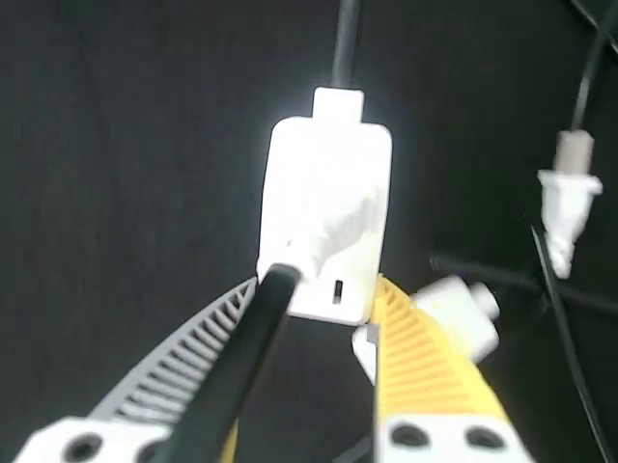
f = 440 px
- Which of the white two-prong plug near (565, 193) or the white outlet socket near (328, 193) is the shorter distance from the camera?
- the white outlet socket
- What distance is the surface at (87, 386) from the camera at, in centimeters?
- 20.5cm
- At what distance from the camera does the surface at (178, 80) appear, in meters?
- 0.217m
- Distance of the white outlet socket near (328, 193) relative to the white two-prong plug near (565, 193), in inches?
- 4.8in
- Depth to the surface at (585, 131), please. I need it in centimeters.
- 18.4cm
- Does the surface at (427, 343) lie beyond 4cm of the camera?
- yes
